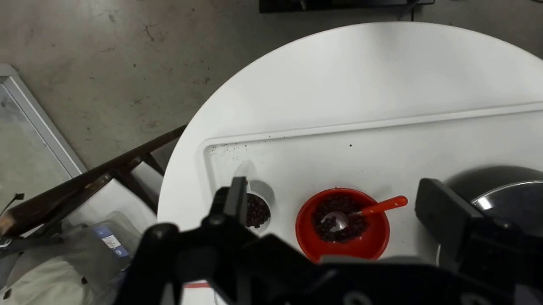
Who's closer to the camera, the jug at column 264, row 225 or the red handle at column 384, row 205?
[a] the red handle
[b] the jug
[a]
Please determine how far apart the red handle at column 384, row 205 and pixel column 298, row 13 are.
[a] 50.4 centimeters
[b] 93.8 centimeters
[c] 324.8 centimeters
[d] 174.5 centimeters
[b]
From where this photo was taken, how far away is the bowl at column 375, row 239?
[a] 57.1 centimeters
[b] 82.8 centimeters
[a]
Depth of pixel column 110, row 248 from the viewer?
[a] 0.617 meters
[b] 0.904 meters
[b]
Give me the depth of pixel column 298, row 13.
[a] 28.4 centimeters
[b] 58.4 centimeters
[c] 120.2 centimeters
[c]
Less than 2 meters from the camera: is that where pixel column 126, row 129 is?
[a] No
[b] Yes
[b]
